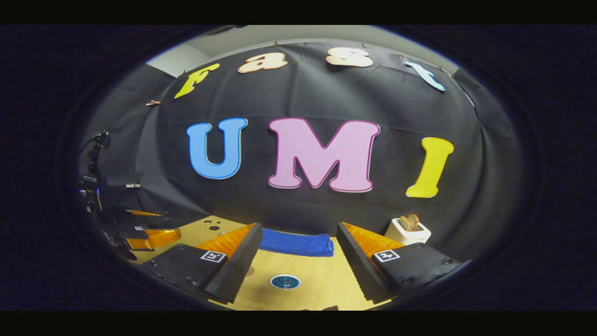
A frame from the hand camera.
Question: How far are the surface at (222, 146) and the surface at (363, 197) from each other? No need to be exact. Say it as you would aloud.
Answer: five hundred ninety-two millimetres

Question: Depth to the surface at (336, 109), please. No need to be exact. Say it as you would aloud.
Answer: four hundred six millimetres

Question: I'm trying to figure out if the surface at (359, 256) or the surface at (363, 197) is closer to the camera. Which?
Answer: the surface at (359, 256)

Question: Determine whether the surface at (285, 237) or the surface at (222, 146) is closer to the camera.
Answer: the surface at (222, 146)

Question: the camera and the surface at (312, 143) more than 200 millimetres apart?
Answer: yes

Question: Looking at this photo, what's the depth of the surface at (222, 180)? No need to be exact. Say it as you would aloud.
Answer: five hundred fifty-four millimetres

